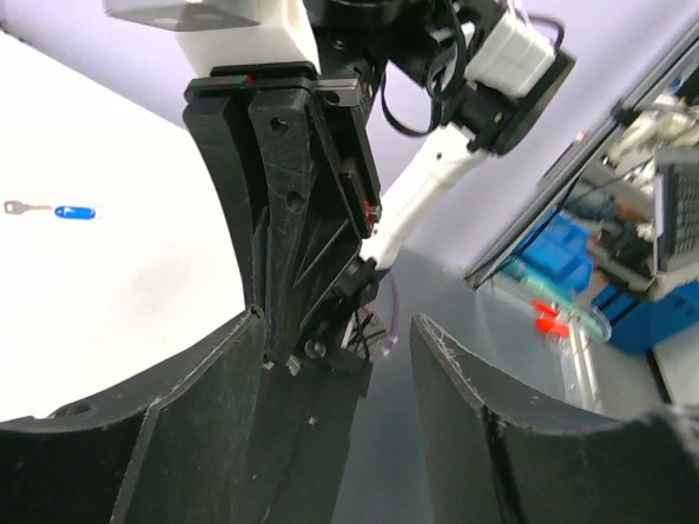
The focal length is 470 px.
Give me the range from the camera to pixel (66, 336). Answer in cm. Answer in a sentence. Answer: The camera is 51.6 cm from pixel (66, 336).
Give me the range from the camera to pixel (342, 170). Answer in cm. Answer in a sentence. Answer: The camera is 21.4 cm from pixel (342, 170).
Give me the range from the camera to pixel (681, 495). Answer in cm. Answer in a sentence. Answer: The camera is 3.1 cm from pixel (681, 495).
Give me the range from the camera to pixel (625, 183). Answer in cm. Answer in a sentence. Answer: The camera is 77.6 cm from pixel (625, 183).
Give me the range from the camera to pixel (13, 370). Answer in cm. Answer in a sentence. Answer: The camera is 46.9 cm from pixel (13, 370).
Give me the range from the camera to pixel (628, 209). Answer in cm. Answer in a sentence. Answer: The camera is 138.8 cm from pixel (628, 209).
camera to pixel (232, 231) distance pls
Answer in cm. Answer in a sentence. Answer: It's 21.2 cm away.
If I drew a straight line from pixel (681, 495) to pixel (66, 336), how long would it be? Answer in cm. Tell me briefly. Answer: Approximately 59.6 cm.
